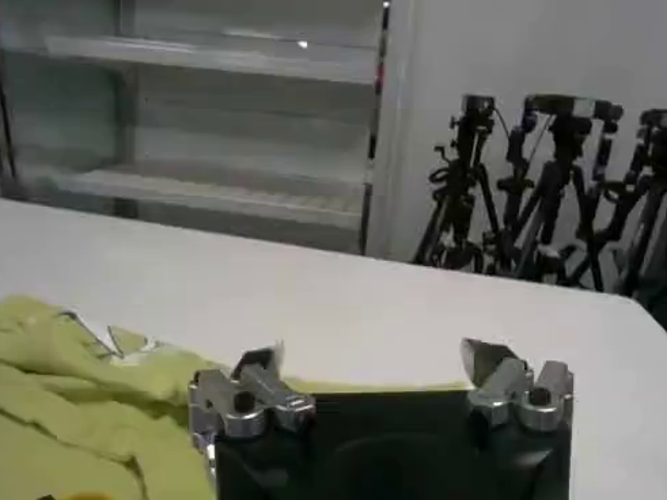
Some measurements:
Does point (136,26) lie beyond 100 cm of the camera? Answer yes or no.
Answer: yes
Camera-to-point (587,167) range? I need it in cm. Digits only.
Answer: 143
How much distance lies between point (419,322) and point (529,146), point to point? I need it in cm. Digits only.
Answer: 114
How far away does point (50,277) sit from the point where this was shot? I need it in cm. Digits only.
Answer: 57
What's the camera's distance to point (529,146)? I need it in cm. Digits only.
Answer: 144
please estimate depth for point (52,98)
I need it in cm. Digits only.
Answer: 133
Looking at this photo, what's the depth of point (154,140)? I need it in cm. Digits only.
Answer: 165
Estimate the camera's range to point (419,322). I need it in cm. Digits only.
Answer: 52
